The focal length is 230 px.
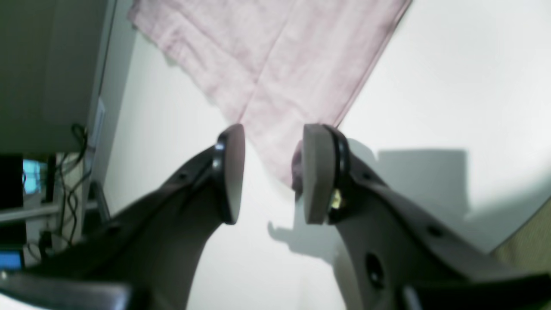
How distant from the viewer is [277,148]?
194mm

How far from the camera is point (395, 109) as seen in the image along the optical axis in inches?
5.26

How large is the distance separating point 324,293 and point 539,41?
0.18 metres

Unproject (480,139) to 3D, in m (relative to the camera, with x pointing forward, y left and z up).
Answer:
(0.109, -0.094, 0.009)

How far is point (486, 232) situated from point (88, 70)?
2.330 ft

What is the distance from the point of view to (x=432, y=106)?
12.2 centimetres

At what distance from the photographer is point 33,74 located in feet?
1.56

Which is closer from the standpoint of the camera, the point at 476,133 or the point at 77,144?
the point at 476,133

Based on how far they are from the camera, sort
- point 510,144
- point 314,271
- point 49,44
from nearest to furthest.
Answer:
point 510,144, point 314,271, point 49,44

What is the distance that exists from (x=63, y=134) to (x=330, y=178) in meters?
0.73

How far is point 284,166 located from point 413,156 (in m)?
0.09

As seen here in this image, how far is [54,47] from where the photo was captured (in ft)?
1.54

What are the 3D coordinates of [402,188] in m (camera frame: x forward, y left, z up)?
(0.130, -0.068, -0.017)

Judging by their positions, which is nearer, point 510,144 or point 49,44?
point 510,144

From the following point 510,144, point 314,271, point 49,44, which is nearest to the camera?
point 510,144

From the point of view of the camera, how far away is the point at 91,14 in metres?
0.47

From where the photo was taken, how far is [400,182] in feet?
0.43

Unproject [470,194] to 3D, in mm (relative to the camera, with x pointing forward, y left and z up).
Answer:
(111, -91, -18)

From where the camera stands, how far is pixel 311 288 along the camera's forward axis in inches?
6.76

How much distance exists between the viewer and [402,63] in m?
0.13

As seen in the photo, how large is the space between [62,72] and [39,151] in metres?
0.21

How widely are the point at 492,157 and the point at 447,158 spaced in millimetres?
17

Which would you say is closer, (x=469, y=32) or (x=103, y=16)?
(x=469, y=32)
